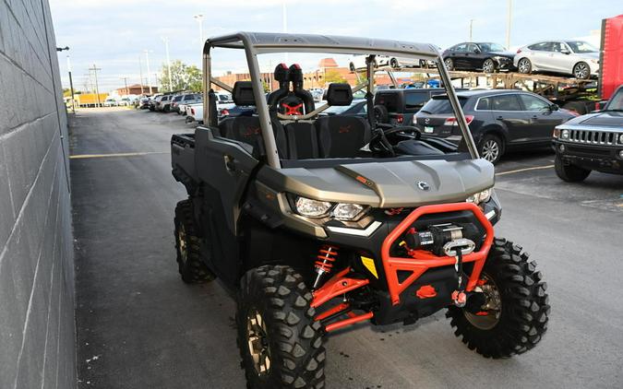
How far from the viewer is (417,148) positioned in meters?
3.93

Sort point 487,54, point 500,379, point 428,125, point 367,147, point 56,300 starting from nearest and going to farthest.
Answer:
point 56,300 → point 500,379 → point 367,147 → point 428,125 → point 487,54

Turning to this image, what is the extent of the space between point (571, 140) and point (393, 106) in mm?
6256

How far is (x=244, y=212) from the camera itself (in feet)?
11.3

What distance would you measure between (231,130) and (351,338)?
1900mm

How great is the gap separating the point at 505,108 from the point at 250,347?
1072cm

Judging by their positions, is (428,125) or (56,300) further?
(428,125)

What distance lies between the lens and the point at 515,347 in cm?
344

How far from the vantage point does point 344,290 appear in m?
3.12

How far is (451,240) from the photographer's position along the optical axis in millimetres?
2947

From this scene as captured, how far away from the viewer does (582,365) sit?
3.56 meters

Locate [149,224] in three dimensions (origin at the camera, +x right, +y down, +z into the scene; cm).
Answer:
(-230, 43, 754)

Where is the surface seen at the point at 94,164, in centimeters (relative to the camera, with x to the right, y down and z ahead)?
(-579, -80, 1416)

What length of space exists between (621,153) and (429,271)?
6.88 metres

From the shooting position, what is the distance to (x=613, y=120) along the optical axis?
8.78 metres

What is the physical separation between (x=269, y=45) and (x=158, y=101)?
159ft

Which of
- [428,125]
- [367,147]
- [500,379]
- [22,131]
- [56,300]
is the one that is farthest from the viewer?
[428,125]

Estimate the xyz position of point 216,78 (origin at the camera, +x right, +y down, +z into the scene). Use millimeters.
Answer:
(-820, -999, 4574)

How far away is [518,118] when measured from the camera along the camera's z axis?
40.4 ft

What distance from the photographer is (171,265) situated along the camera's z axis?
5742mm

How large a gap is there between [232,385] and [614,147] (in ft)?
25.0

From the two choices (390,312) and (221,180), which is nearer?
(390,312)

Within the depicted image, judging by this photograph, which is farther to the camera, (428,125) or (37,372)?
(428,125)
